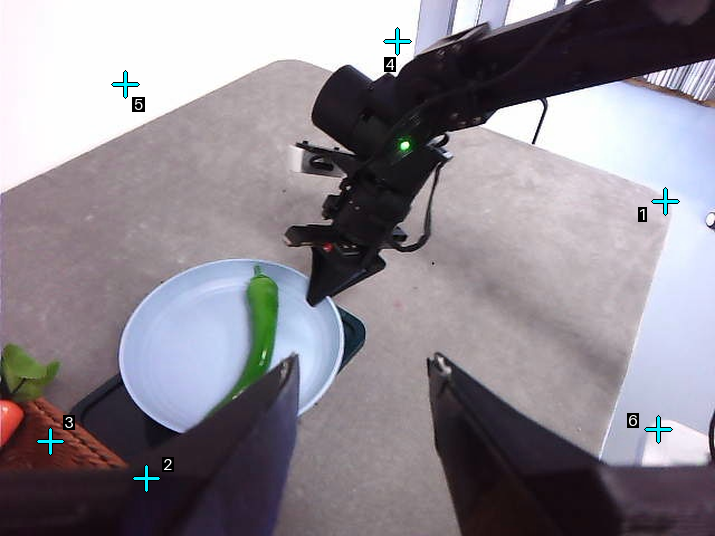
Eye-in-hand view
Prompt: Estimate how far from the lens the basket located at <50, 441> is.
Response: 0.400 m

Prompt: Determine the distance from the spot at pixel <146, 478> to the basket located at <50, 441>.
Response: 0.424 m

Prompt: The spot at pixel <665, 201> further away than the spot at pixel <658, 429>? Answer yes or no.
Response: yes

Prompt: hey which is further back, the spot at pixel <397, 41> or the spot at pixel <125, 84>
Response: the spot at pixel <397, 41>

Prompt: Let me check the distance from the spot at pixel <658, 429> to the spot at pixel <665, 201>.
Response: 0.424 m

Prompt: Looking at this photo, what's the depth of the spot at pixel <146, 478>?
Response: 0.057 m

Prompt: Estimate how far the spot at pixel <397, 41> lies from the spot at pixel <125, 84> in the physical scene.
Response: 0.850 m

